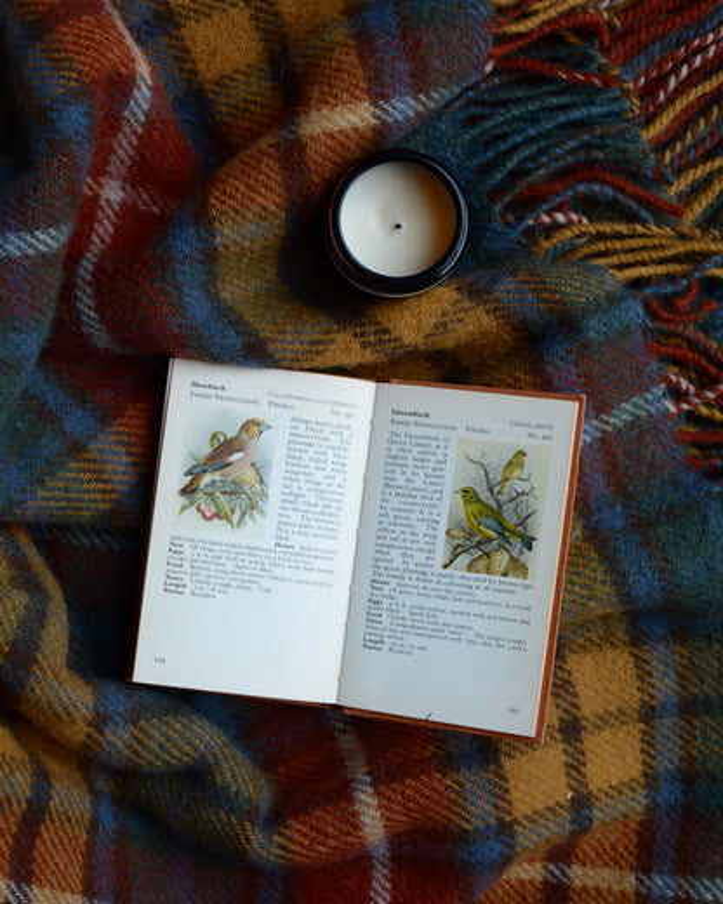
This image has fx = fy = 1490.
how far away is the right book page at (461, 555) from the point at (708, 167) 19.8 cm.
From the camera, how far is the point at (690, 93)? 64.1 cm.
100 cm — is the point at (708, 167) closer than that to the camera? Yes.
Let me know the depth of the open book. 63.7 cm.
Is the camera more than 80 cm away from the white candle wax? No.
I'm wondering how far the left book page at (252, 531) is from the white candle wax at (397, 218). 14.6 cm.
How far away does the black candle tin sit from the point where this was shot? 61.4 cm.
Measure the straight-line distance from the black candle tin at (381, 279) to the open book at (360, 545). 11.4 cm.
